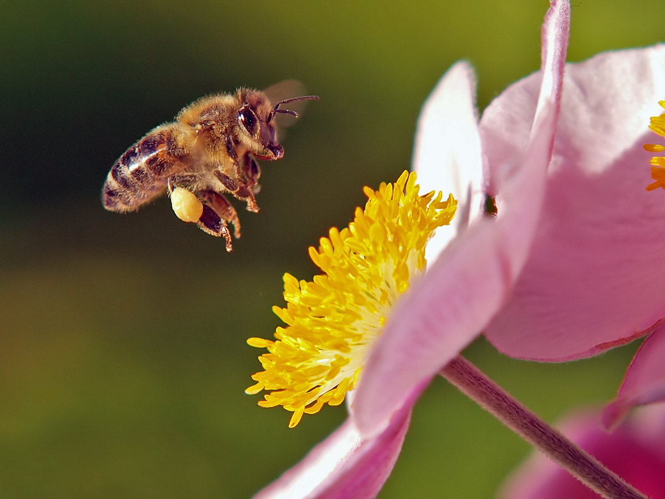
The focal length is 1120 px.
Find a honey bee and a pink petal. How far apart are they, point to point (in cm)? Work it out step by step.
Honey bee: at (203, 160), depth ≈ 7.4 cm
Pink petal: at (451, 149), depth ≈ 7.0 cm
Gap in the image plane ≈ 1.6 cm
Depth gap = 7.4 − 7.0 = 0.4 cm
Total distance = √(gap in the image plane² + depth gap²) = √(1.6² + 0.4²) = 1.6 cm
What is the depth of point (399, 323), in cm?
4.8
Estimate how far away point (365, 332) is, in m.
0.062
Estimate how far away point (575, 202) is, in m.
0.060
